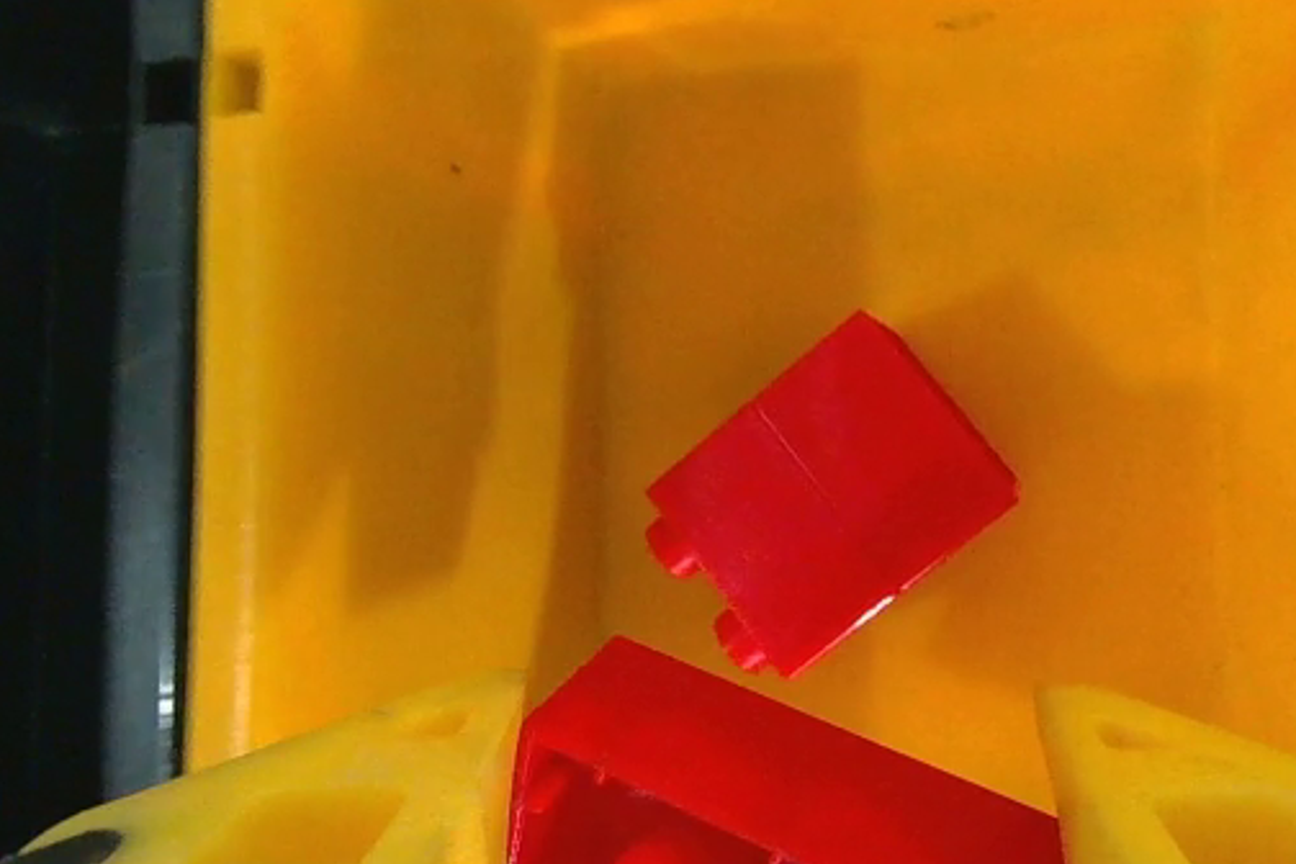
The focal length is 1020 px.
Question: If this photo were printed as a transparency, would the black bin seen at 60,289 appear on the right or left when viewed face-down?
Answer: right

Question: If this photo were flipped upside down, would the held red brick seen at 780,829 appear above the loose red brick seen at 831,495?
Answer: yes

